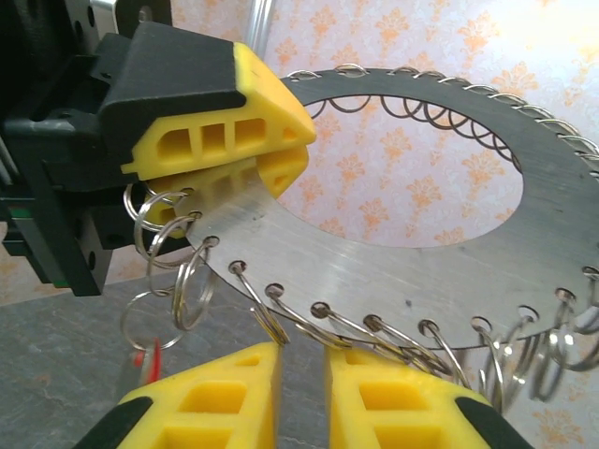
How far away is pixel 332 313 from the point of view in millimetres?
79

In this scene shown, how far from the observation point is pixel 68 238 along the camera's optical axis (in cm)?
10.9

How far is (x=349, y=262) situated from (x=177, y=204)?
53 millimetres

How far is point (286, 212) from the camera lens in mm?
101

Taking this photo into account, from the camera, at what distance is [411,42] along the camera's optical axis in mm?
591

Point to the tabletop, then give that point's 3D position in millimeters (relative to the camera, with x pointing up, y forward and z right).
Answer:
(56,374), at (-178, 420, -286)

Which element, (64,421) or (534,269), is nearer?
(534,269)

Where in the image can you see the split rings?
(192, 281)

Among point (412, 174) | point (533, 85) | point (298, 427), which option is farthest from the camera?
point (412, 174)

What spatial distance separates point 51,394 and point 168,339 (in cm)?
15.5

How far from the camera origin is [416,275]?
0.087 metres

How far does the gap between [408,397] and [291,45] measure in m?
0.771

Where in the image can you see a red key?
[140, 357]

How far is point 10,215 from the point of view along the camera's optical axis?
106 millimetres

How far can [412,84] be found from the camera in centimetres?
18.0

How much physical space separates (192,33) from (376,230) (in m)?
0.555

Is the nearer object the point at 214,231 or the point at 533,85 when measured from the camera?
the point at 214,231

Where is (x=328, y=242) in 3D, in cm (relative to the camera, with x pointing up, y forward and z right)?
(-0.5, 9.2, 0.6)

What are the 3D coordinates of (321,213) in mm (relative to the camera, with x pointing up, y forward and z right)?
(15, 716, 36)

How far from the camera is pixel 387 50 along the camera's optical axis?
0.617 m
